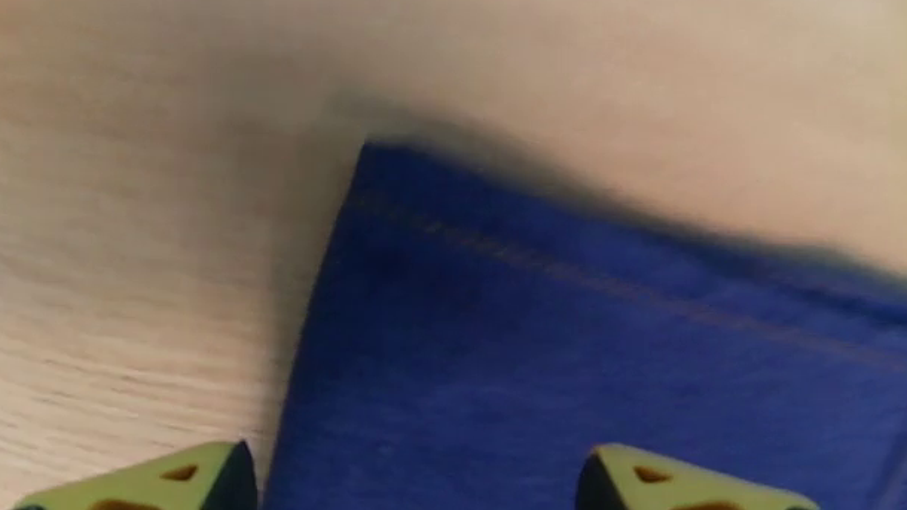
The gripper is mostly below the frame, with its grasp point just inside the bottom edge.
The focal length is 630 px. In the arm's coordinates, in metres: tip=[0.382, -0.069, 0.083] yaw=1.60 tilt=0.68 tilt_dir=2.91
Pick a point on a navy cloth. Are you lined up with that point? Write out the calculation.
Navy cloth: pixel (494, 332)
Going straight down, the gripper lands at: (374, 398)
Gap right in the image ≈ 0.035 m
Gap up in the image ≈ 0.017 m
Image right, in the arm's axes = (cos(yaw), sin(yaw)) = (cos(1.60), sin(1.60)) = (-0.029, 1.000)
Image up, in the arm's axes = (-sin(yaw), cos(yaw)) = (-1.000, -0.029)
Move = gap right × image right + gap up × image up = 0.035 × (-0.029, 1.000) + 0.017 × (-1.000, -0.029) = (-0.018, 0.035) m
Target = tip + move = (0.382, -0.069) + (-0.018, 0.035) = (0.364, -0.034) m
Distance to move = √((-0.018)² + 0.035²) = 0.039 m
Lined up (within 0.02 m)? 0.039 ≥ 0.02, so no
